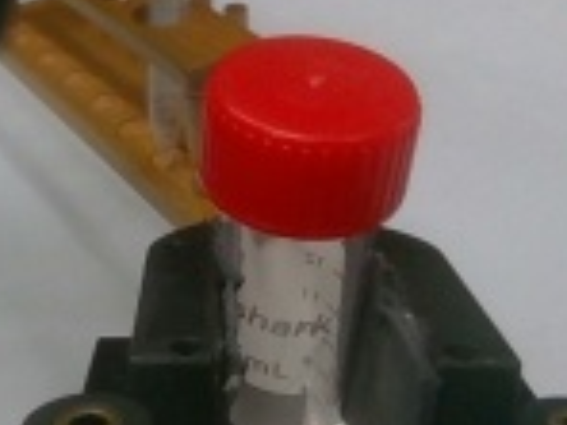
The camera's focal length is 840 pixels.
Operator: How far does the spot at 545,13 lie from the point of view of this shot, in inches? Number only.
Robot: 19.5
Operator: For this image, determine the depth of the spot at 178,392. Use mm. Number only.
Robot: 72
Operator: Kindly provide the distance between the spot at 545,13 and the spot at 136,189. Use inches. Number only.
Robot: 10.5
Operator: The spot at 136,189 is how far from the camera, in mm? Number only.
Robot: 374
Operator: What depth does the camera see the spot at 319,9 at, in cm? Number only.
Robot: 51.0
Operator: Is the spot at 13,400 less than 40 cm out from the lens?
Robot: yes
